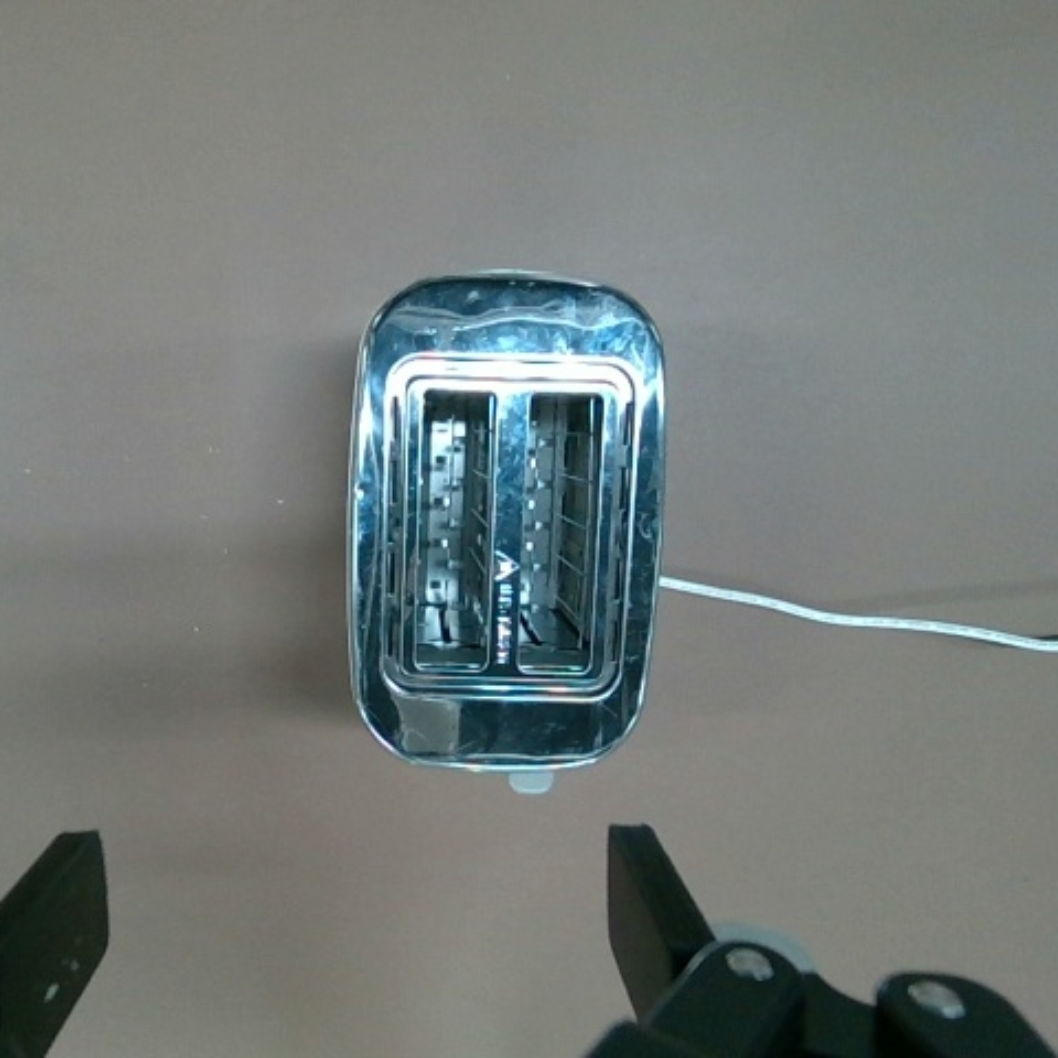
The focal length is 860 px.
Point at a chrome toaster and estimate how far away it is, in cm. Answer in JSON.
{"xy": [510, 552], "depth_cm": 41.8}
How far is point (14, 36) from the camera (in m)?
0.560
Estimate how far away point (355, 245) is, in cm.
57.4
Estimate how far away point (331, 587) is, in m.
0.600
